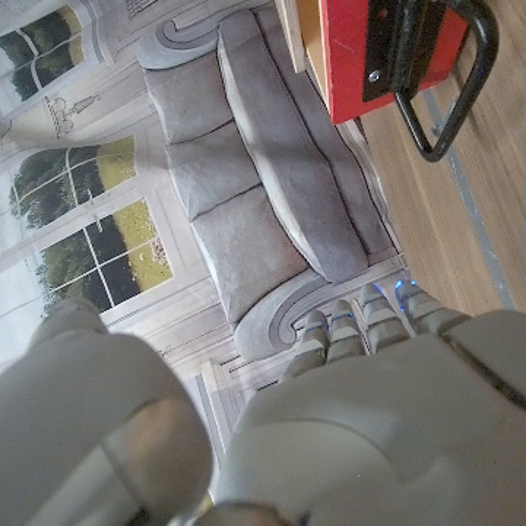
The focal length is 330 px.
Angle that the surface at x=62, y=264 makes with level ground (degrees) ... 89°
